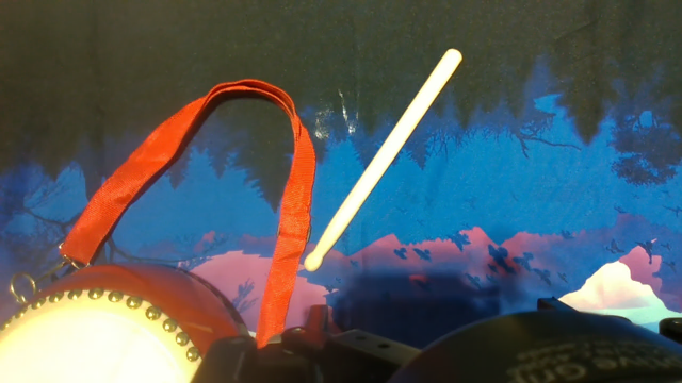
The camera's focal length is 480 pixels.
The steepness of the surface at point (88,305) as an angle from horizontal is 35 deg.
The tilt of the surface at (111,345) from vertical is 81 deg.
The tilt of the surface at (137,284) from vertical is 3 deg.
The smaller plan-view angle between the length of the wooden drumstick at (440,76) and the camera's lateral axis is 56 deg.
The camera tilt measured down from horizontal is 88 deg.
